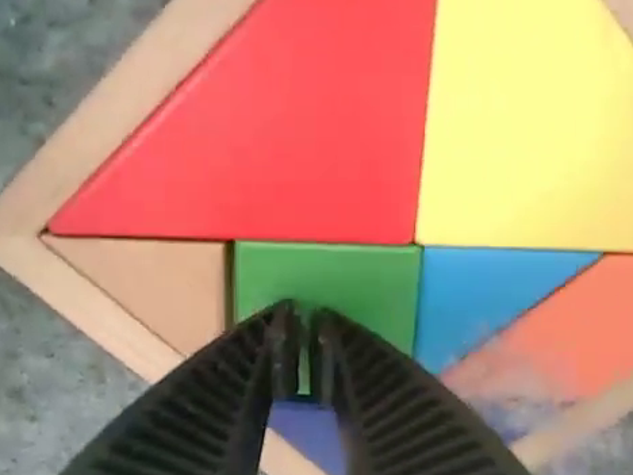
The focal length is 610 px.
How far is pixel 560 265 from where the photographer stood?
0.375 ft

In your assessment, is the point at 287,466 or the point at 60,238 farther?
the point at 287,466

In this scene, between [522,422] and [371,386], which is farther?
[522,422]

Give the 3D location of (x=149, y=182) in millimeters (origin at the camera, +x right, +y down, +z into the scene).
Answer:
(-30, -10, 110)

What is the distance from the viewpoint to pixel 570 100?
3.98 inches

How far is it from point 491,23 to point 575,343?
0.065 meters

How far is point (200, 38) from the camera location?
100 millimetres

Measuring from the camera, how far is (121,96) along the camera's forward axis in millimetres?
105

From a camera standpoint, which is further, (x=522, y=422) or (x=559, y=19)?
(x=522, y=422)

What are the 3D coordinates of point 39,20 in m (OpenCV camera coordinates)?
(-0.048, -0.038, 0.109)

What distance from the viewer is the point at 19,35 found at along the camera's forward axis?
0.110 meters

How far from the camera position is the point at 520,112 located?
0.335ft

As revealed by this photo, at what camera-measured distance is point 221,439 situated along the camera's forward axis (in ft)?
0.299

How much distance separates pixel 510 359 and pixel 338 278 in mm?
41

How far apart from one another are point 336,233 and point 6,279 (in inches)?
2.79

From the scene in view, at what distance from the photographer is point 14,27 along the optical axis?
11.0 cm

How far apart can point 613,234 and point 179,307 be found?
0.275 ft

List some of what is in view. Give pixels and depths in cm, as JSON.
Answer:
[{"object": "square wooden tray", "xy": [164, 65], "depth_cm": 10.3}]
